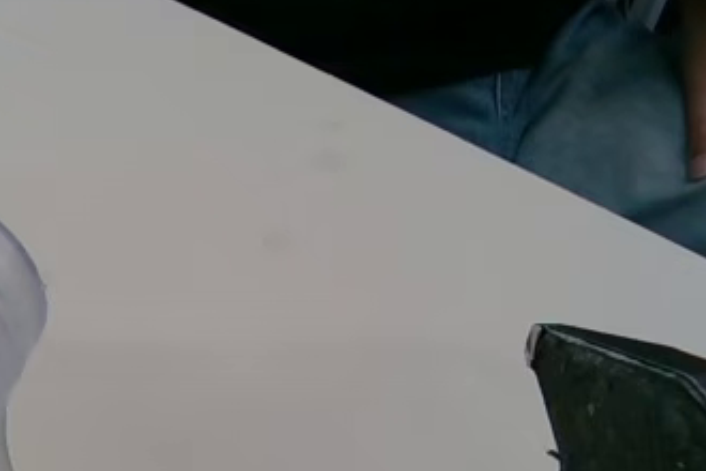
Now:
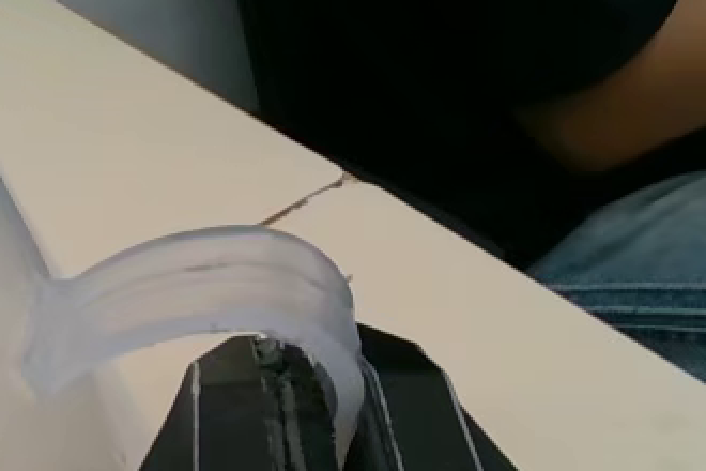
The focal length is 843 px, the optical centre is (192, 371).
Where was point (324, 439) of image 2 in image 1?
on the gripper
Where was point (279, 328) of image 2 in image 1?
moved
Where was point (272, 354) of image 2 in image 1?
on the gripper
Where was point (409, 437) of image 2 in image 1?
on the gripper
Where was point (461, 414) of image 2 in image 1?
on the gripper
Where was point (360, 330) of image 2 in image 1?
on the gripper
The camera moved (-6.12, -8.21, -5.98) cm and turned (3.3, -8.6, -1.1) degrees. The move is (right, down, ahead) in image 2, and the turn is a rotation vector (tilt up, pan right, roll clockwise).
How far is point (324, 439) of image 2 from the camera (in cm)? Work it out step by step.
In image 1: it moves with the camera, so can't triangulate
Estimated depth ≈ 7.0 cm
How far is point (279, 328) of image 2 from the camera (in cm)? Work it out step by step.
In image 1: it moved, so can't triangulate
Estimated depth ≈ 7.6 cm
